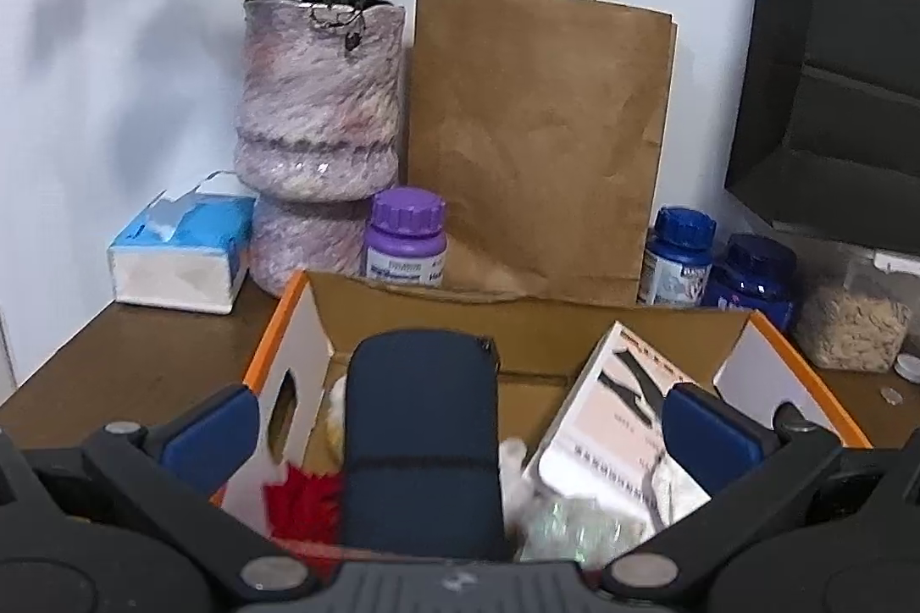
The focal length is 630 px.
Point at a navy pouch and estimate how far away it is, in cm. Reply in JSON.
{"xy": [420, 431], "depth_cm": 26.9}
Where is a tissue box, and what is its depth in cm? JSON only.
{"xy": [183, 253], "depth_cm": 44.7}
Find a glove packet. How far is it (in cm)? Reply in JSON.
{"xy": [623, 414], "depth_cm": 33.6}
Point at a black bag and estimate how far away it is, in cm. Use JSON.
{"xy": [899, 33], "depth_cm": 38.4}
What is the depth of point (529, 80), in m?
0.47
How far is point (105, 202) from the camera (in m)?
0.62
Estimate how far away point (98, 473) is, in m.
0.08
